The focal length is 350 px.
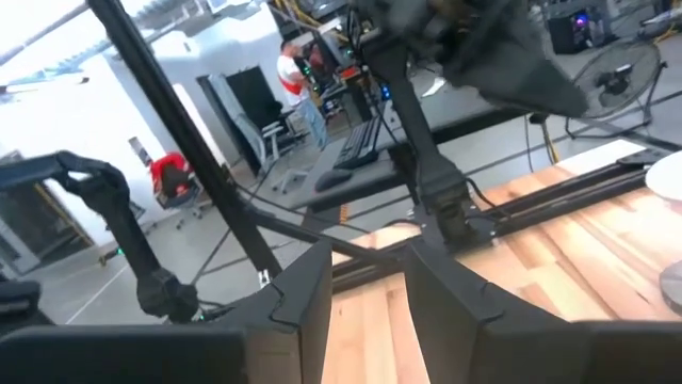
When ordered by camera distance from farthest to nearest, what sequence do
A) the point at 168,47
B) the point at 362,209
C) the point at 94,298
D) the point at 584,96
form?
the point at 168,47, the point at 94,298, the point at 362,209, the point at 584,96

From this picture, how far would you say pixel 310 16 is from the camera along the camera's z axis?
187.32 inches

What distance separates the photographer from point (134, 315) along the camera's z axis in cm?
309.1

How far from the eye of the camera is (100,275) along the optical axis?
4.612 metres

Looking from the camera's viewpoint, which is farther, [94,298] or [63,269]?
[63,269]

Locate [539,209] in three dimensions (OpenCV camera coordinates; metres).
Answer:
(0.369, 0.027, 0.627)

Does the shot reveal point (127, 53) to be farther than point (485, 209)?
No

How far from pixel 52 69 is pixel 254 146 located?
2734mm

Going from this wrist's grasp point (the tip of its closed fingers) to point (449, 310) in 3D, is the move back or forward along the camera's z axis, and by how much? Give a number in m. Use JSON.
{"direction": "back", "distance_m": 0.034}

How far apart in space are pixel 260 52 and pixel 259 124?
1065 millimetres

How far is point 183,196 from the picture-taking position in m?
5.045

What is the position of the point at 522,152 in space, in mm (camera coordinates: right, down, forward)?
(1449, -335, 2691)

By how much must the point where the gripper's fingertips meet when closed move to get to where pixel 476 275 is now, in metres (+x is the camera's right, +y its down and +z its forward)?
(0.021, 0.000, -0.030)

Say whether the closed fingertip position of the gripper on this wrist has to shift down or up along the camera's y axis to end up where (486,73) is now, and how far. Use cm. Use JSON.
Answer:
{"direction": "up", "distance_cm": 10.1}

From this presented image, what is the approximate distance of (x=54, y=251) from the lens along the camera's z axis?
5050 mm

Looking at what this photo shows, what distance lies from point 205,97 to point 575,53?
4931 mm

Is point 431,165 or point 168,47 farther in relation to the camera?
point 168,47

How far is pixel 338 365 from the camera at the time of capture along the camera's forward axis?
53.3cm

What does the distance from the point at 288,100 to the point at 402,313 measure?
15.016 ft

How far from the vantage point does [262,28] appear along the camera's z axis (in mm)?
4872

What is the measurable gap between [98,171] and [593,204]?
89.6cm

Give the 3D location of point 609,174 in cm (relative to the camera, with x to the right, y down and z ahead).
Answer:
(49.7, -3.7, 62.7)

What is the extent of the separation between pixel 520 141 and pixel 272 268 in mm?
2814

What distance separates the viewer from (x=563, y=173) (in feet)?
2.315

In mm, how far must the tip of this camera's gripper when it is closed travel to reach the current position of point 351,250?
560

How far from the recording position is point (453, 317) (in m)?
0.073

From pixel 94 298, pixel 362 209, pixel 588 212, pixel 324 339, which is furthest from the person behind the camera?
pixel 94 298
